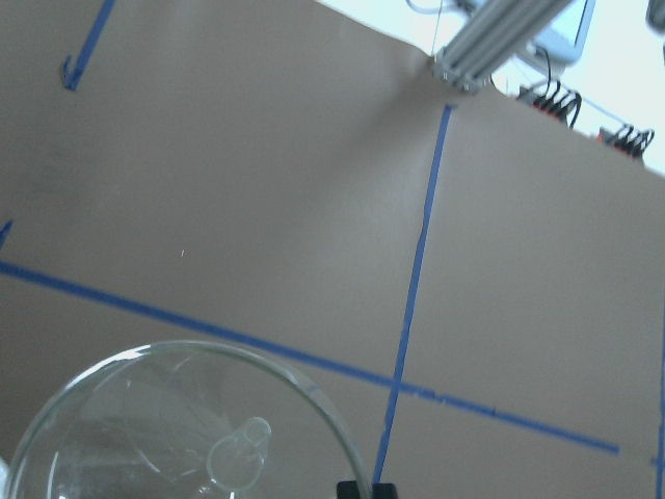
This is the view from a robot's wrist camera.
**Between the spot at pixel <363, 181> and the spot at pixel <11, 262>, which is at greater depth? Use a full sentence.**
In terms of distance to the camera, between the spot at pixel <363, 181> and the spot at pixel <11, 262> the larger belongs to the spot at pixel <363, 181>.

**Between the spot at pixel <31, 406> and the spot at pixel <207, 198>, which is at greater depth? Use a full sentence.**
In terms of distance to the camera, between the spot at pixel <31, 406> and the spot at pixel <207, 198> the larger belongs to the spot at pixel <207, 198>.

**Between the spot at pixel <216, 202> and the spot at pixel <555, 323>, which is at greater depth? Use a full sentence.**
In terms of distance to the camera, between the spot at pixel <216, 202> and the spot at pixel <555, 323> the larger belongs to the spot at pixel <555, 323>.

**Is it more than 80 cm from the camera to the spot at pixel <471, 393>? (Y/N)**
N.

